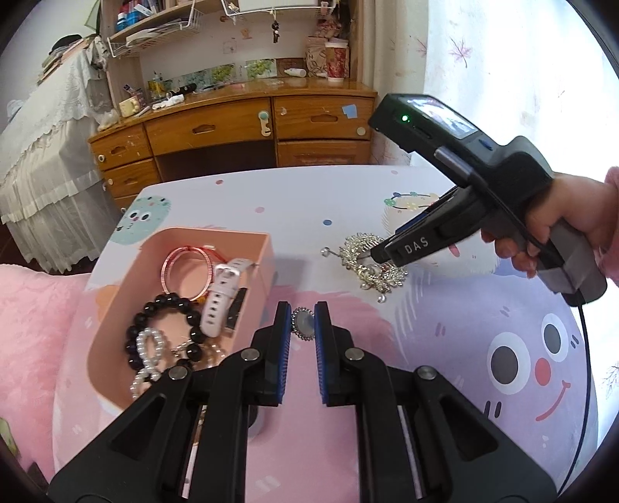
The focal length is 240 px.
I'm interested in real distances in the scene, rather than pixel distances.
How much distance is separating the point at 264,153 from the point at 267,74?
1.956 ft

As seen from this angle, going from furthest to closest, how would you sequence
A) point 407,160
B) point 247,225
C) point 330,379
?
point 407,160, point 247,225, point 330,379

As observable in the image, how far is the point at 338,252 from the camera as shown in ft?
0.827

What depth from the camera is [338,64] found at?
72.7cm

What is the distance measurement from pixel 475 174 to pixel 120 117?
121.6 centimetres

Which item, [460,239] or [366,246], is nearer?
[460,239]

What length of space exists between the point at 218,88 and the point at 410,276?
3.352ft

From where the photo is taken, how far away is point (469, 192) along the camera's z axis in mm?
106

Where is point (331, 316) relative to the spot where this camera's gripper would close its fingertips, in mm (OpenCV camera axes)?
(24, 30, 70)

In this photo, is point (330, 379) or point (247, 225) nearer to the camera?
point (330, 379)

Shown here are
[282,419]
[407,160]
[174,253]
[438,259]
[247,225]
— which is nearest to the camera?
[282,419]

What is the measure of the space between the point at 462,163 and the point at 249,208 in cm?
26.2

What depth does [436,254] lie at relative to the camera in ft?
0.806

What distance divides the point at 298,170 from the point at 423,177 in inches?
8.57

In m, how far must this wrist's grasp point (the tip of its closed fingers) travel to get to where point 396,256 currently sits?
0.076

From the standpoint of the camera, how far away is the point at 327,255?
25.0 cm

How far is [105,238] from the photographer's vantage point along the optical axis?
925 mm

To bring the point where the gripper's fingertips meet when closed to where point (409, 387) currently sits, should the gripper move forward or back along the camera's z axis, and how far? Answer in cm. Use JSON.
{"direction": "back", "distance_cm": 7.2}

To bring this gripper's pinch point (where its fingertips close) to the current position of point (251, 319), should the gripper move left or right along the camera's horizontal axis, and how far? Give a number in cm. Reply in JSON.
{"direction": "left", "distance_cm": 4.0}

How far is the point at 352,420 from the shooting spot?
13.6 cm

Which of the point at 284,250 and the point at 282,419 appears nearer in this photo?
the point at 282,419

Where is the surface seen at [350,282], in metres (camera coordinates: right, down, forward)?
(0.045, 0.038, 0.226)

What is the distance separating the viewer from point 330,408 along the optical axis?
0.144 metres

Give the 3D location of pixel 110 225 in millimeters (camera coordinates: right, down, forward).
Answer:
(-1013, -90, 935)

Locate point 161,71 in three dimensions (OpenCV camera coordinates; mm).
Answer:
(-800, -959, 887)

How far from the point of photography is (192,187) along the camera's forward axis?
0.362m

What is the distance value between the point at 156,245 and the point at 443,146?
25.9 centimetres
